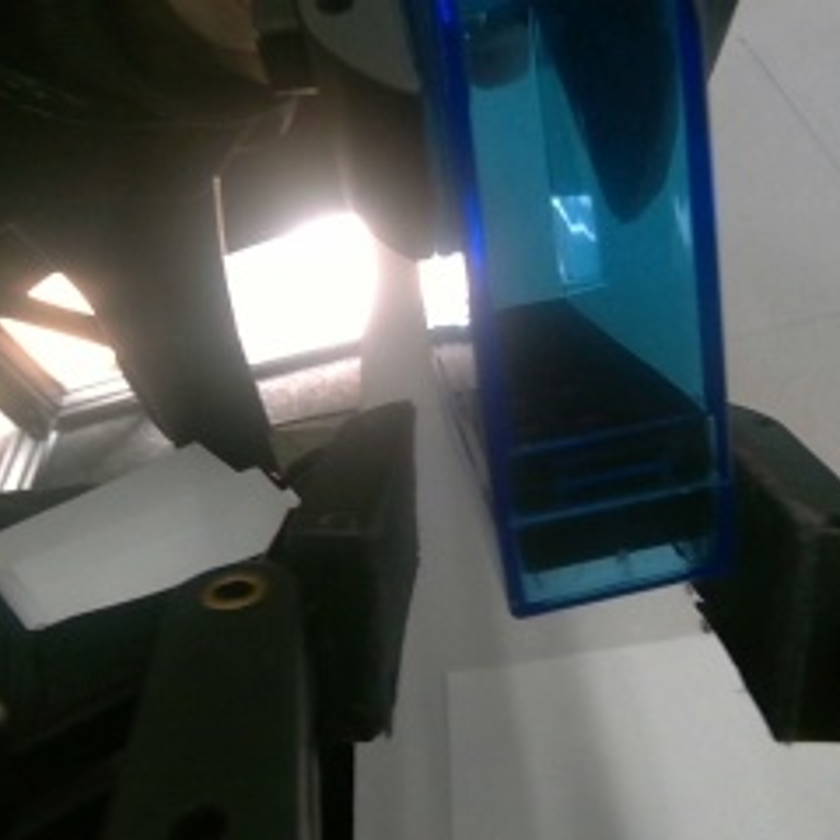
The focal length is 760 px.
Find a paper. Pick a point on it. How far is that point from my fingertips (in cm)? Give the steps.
Where the fingertips would meet: at (545, 463), depth ≈ 11.2 cm
Paper: at (183, 516), depth ≈ 30.6 cm
Ahead = object depth - fingertip depth = 30.6 - 11.2 = 19.4 cm
Right of the fingertips ≈ -13.0 cm
Down from the fingertips ≈ 3.3 cm
Total distance = sqrt(ahead^2 + right^2 + down^2) = sqrt(19.4^2 + (-13.0)^2 + 3.3^2) = 23.6 cm
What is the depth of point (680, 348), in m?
0.077
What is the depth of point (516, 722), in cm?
19.5
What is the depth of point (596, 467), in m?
0.077
